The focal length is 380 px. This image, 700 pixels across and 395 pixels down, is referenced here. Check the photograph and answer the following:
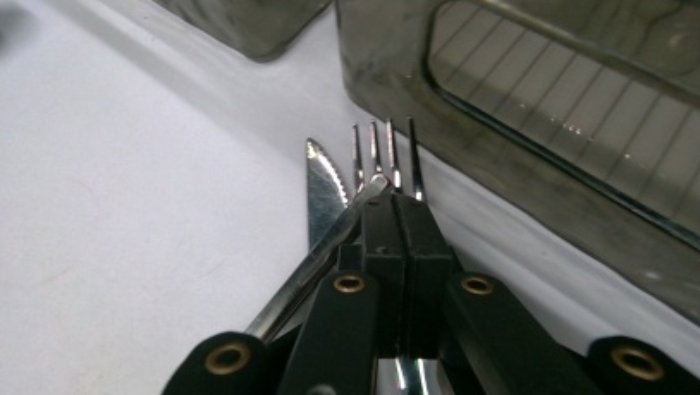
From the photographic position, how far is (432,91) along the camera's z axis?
99 millimetres

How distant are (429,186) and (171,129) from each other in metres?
0.10

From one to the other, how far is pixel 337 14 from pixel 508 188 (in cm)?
7.0

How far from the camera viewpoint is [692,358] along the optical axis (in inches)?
3.88

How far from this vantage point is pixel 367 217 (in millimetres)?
85

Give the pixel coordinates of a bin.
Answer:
(547, 119)

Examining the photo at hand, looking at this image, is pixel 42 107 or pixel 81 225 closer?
pixel 81 225

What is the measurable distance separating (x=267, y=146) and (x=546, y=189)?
91 mm

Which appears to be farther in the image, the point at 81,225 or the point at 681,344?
the point at 81,225

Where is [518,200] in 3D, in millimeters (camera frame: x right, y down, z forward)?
(51, 1, 111)

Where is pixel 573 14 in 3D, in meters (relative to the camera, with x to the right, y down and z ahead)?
(0.037, -0.030, 0.061)

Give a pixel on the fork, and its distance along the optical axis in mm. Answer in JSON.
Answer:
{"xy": [392, 151], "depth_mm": 122}

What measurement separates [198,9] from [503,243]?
0.462 feet

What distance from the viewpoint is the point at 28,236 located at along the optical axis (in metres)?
0.13

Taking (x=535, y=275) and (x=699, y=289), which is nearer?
(x=699, y=289)

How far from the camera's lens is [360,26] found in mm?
100

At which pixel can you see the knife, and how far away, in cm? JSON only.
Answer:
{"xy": [324, 203], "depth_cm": 12.3}

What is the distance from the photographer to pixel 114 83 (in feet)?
0.50

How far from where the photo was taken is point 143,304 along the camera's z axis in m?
0.12

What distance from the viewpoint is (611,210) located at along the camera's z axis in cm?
8.8
